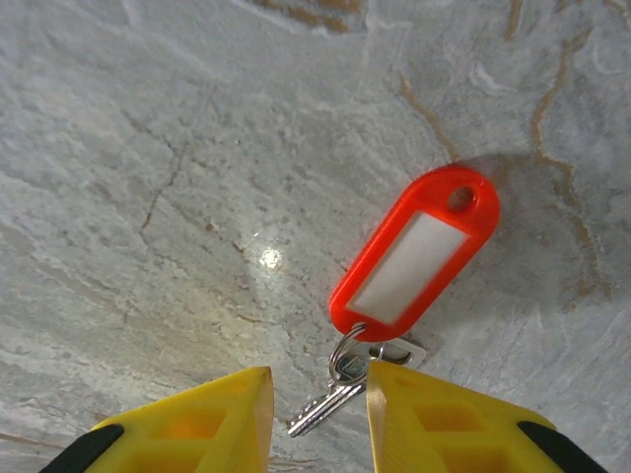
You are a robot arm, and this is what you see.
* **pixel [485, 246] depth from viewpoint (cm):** 9.0
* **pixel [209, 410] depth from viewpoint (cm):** 7.2
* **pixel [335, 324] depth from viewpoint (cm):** 9.4
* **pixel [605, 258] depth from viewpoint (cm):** 9.8
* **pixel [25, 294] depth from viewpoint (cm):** 7.8
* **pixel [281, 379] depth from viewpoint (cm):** 10.7
